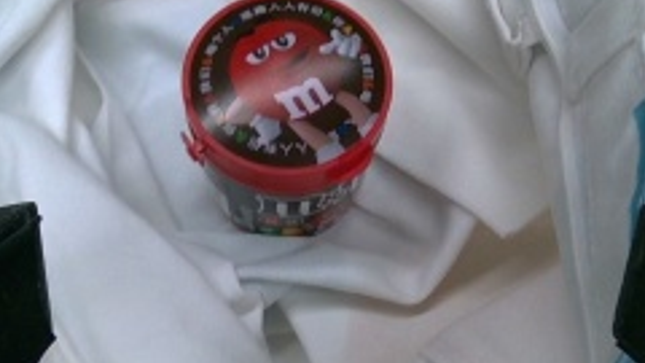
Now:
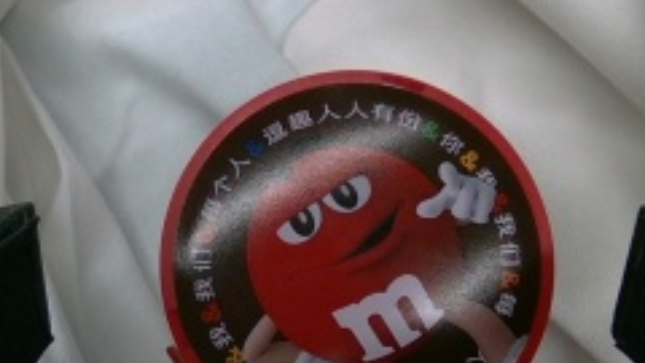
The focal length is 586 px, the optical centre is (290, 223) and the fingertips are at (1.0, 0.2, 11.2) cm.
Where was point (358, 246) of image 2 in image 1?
[288, 64]
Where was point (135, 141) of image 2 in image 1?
[150, 93]
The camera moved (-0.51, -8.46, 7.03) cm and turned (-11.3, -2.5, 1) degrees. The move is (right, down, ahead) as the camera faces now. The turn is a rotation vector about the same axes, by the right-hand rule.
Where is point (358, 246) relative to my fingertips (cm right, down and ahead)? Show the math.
Match in image 1: (288, 64)
Lens distortion: small
Without the rotation = (288, 64) rotated by (11.3, 2.5, -1) degrees = (310, -69)
Parallax in y = -69 - 246 = -315 px
Pixels from centre = -69 - 223 = -292 px
Depth = (focal length * move down - pixels from centre * move ahead) / parallax = (586 * (-8.46) - (-292) * 7.03) / (-315) = (-4957.56 - (-2052.76)) / (-315) = -2904.8 / (-315) = 9.2 cm
Right of the camera = (x - centre x) * depth / focal length = (358 - 290) * 9.2 / 586 = 1.1 cm
Down from the camera = (y - centre y) * depth / focal length = (246 - 223) * 9.2 / 586 = 0.4 cm
Offset = (right, down, depth) - fingertips = (1.1, 0.4, 9.2) - (1.0, 0.2, 11.2) = (0.1, 0.2, -2.0) cm
Would the fingertips close on that exact spot? yes
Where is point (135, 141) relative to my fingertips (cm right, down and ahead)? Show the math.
Match in image 1: (150, 93)
Lens distortion: small
Without the rotation = (150, 93) rotated by (11.3, 2.5, -1) degrees = (165, -31)
Parallax in y = -31 - 141 = -172 px
Pixels from centre = -31 - 223 = -254 px
Depth = (focal length * move down - pixels from centre * move ahead) / parallax = (586 * (-8.46) - (-254) * 7.03) / (-172) = (-4957.56 - (-1785.62)) / (-172) = -3171.94 / (-172) = 18.4 cm
Right of the camera = (x - centre x) * depth / focal length = (135 - 290) * 18.4 / 586 = -4.9 cm
Down from the camera = (y - centre y) * depth / focal length = (141 - 223) * 18.4 / 586 = -2.6 cm
Offset = (right, down, depth) - fingertips = (-4.9, -2.6, 18.4) - (1.0, 0.2, 11.2) = (-5.9, -2.8, 7.2) cm
Would the fingertips close on that exact spot? no
